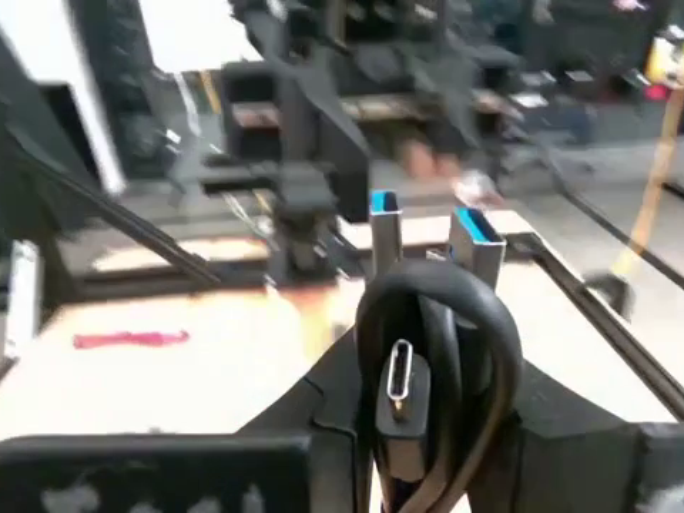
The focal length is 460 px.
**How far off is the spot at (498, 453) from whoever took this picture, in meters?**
0.07

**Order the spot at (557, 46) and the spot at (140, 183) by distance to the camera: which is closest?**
spot at (557, 46)

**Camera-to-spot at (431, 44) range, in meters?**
0.31

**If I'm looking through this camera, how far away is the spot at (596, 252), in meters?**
2.27

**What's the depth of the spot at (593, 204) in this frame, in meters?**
2.78

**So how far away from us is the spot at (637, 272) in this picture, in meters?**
2.10

